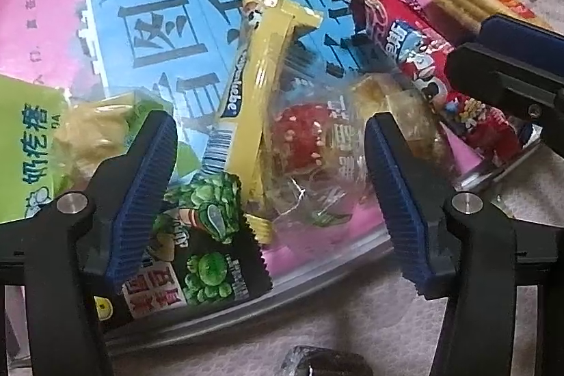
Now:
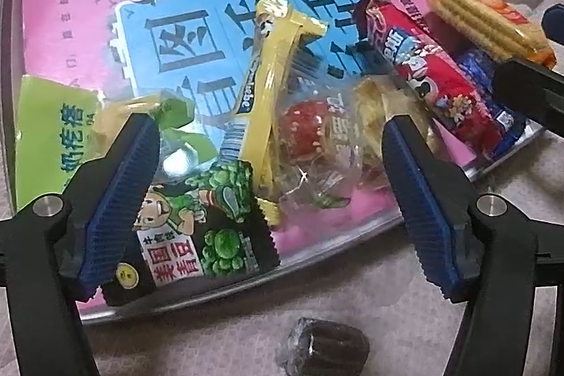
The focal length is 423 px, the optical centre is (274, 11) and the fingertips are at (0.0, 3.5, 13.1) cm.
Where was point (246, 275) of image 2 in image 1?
[234, 302]
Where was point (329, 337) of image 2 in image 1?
[329, 368]
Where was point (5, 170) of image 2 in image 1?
out of view
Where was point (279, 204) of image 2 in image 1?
[271, 223]
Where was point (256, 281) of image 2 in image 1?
[248, 315]
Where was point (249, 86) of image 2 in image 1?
[235, 85]
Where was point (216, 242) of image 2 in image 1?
[200, 268]
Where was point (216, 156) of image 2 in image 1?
[198, 168]
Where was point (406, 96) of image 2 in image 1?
[411, 98]
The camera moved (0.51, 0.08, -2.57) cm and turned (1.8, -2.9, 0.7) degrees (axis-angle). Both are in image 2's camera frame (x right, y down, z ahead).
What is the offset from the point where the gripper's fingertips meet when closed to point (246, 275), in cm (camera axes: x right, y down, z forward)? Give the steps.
Match in image 1: (234, 302)
Lens distortion: too large to triangulate
Estimated depth ≈ 14.4 cm
Right of the camera ≈ -1.1 cm
Down from the camera ≈ 10.5 cm
From the fingertips = (right, down, depth) − fingertips = (-1.1, 10.5, 14.4) − (0.0, 3.5, 13.1) = (-1.1, 7.0, 1.3) cm
Between the fingers? no
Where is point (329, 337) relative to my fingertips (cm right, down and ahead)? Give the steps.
Match in image 1: (329, 368)
Lens distortion: too large to triangulate
Estimated depth ≈ 13.0 cm
Right of the camera ≈ 2.2 cm
Down from the camera ≈ 12.9 cm
From the fingertips = (right, down, depth) − fingertips = (2.2, 12.9, 13.0) − (0.0, 3.5, 13.1) = (2.2, 9.4, -0.1) cm
Between the fingers? no
